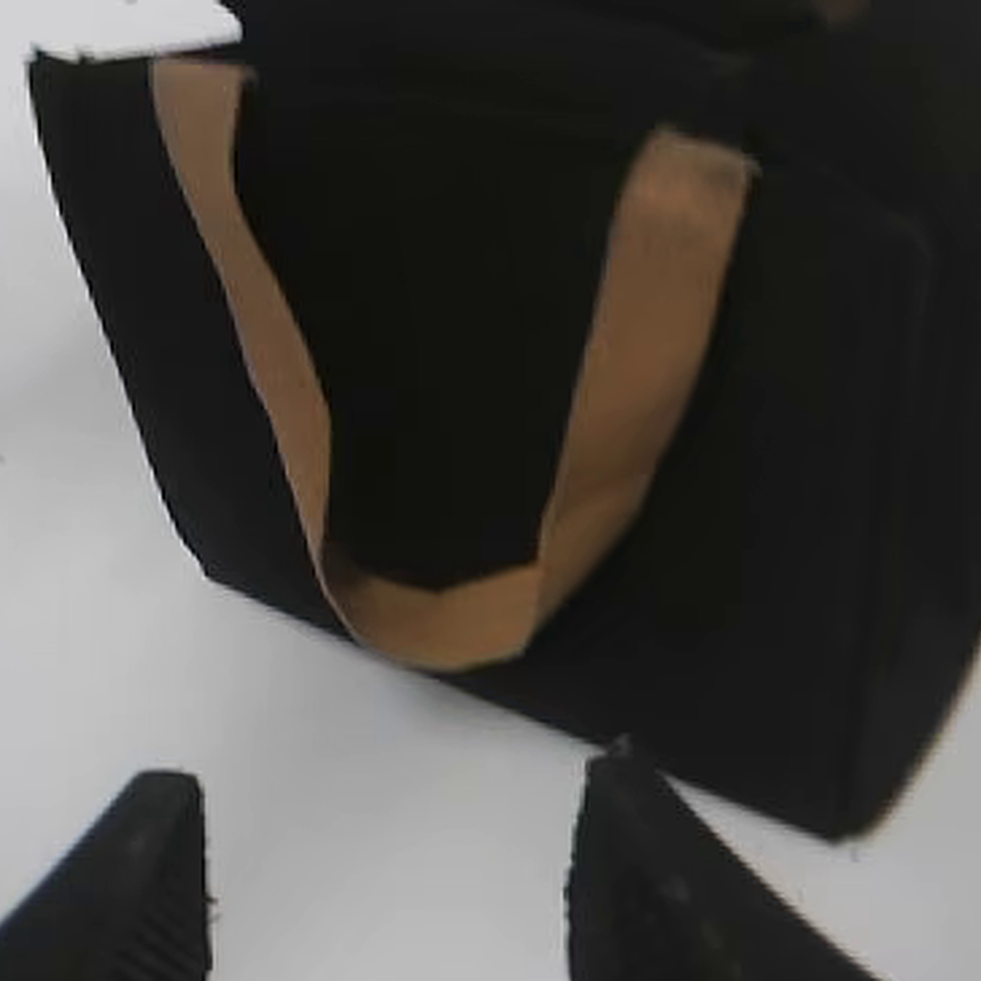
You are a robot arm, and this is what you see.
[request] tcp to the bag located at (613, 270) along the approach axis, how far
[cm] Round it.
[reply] 19 centimeters
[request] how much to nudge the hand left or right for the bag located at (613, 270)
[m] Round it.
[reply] 0.05 meters right
